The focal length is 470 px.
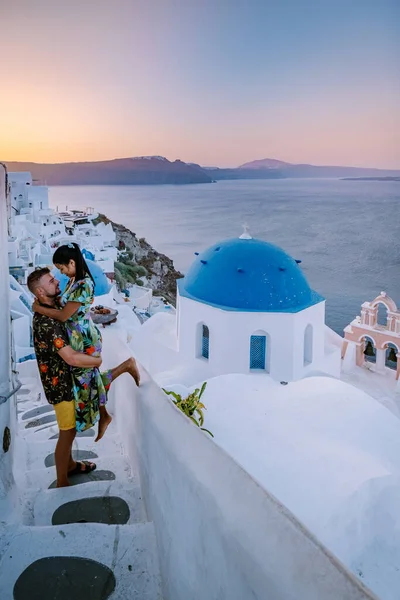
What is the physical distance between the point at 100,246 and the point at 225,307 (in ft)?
84.1

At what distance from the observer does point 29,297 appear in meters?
14.1

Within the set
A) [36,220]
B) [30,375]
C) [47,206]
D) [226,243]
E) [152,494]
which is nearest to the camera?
[152,494]

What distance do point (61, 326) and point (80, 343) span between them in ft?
0.47

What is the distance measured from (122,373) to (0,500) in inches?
36.1

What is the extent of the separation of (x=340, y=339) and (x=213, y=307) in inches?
214

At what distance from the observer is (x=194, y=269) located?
858 cm

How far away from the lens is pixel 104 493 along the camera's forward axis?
2.43 m

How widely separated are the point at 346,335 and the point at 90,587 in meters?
10.7

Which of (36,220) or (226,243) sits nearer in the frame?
(226,243)

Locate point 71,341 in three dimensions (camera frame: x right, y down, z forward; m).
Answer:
(-0.62, 0.20, 2.29)

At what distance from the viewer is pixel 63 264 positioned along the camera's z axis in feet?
7.41

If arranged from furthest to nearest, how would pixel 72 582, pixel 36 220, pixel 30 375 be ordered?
pixel 36 220 > pixel 30 375 > pixel 72 582

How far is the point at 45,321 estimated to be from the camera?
221 centimetres

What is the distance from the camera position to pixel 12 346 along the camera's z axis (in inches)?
112

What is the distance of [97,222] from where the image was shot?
44281 mm

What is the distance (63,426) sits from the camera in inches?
94.3

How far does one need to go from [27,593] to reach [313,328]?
271 inches

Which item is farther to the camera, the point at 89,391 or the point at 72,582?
the point at 89,391

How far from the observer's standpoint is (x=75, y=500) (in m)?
2.38

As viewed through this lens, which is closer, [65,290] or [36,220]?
[65,290]

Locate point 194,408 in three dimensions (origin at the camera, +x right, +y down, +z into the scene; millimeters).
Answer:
(-48, 947, 4113)

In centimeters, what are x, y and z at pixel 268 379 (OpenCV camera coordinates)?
(111, 129, 763)
